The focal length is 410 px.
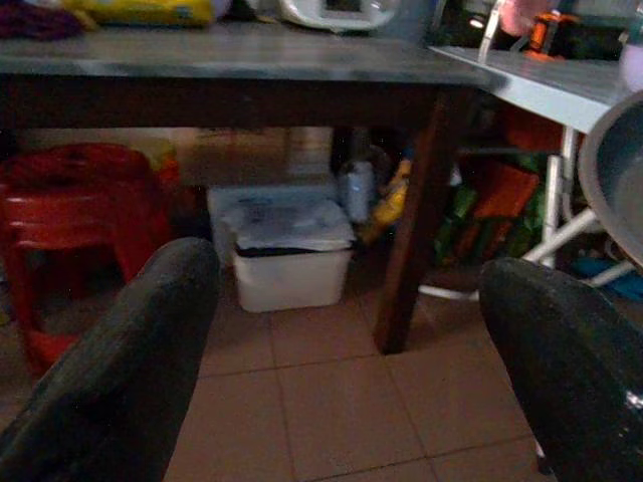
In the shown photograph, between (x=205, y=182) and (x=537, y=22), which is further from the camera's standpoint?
(x=205, y=182)

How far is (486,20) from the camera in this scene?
3.241 ft

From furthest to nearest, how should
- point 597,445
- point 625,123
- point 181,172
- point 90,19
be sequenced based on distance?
point 181,172 > point 90,19 > point 625,123 > point 597,445

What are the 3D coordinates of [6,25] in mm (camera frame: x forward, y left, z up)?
(608, 476, 320)

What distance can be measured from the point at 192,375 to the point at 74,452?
3.0cm

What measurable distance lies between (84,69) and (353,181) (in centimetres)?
75.9

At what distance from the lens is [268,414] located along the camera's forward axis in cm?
90.8

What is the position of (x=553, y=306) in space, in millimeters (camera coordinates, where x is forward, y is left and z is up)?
(77, -43, -13)

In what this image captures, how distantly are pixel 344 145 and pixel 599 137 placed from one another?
3.869 feet

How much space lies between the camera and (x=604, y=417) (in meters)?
0.062

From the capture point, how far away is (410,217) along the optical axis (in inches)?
32.72

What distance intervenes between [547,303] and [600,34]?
1.132 metres

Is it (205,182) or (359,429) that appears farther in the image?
(205,182)

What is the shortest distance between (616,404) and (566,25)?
1087 millimetres

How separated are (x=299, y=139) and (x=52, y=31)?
64.1cm

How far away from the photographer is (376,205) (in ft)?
3.892

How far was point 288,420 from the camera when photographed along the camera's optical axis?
900 mm

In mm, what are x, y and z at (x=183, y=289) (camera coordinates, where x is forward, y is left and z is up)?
(78, 27, -9)

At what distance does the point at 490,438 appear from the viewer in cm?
90.1

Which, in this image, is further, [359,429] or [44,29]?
[359,429]

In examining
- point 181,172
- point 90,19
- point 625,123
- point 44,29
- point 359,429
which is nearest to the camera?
point 625,123

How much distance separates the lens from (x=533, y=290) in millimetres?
83

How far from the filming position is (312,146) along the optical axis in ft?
3.907
